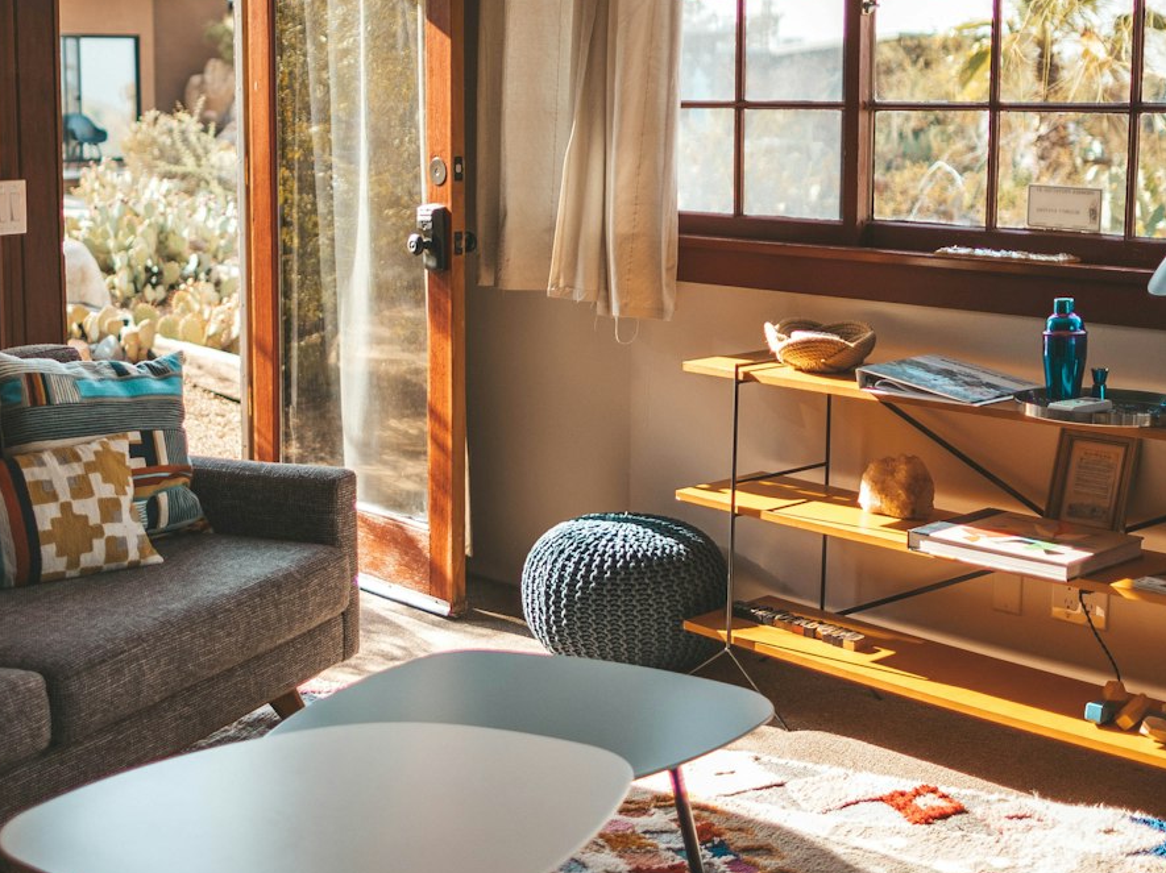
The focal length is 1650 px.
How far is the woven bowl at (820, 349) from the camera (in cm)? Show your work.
Endpoints: (765, 336), (875, 344)
Actual size ≈ 23.9 cm
Size in pixels = sqrt((875 - 765)^2 + (344 - 336)^2) = 110 px
Distance = focal length * actual size / size in pixels = 1650 * 23.9 / 110 = 358.5 cm
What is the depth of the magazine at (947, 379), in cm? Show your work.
Endpoints: (864, 365), (1032, 393)
Actual size ≈ 34.2 cm
Size in pixels = sqrt((1032 - 864)^2 + (393 - 365)^2) = 170 px
Distance = focal length * actual size / size in pixels = 1650 * 34.2 / 170 = 331.9 cm
